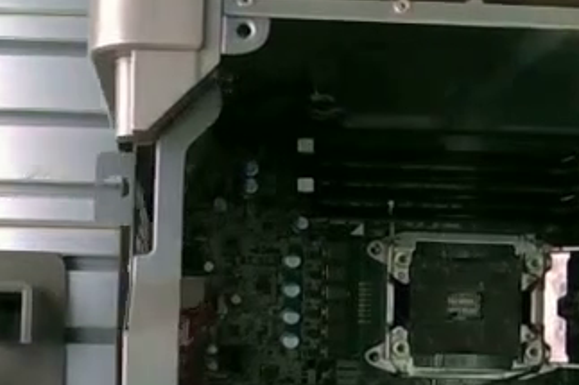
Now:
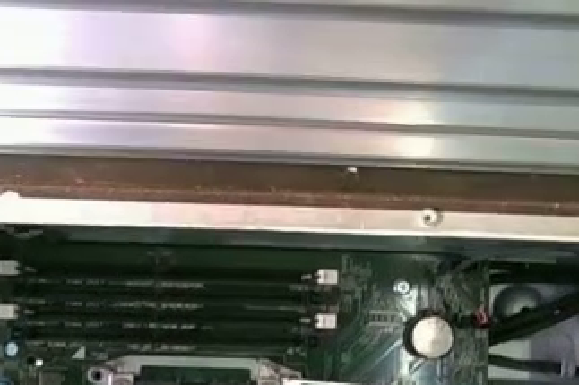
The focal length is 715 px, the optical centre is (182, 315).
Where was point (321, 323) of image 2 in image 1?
out of view
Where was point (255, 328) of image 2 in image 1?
[519, 208]
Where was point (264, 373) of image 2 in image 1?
[527, 249]
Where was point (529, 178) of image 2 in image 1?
out of view
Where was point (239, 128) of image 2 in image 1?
hidden
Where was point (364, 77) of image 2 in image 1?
out of view
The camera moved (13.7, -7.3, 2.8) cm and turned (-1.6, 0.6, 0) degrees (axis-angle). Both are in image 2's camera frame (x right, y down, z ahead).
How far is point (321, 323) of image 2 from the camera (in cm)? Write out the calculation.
Match in image 1: out of view, so can't triangulate
Depth by eye ≈ 32.8 cm
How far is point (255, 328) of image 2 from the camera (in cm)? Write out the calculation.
Match in image 1: (519, 208)
Lens distortion: small
With the camera's turn undone = (519, 208) rotated by (1.6, -0.6, 0) degrees = (511, 188)
Shift in x = 511 - 255 = 256 px
Pixels from centre = 511 - 182 = 329 px
Depth = (focal length * move right - pixels from centre * move ahead) / shift = (715 * 13.7 - 329 * 2.8) / 256 = (9795.5 - 921.2) / 256 = 8874.3 / 256 = 34.7 cm
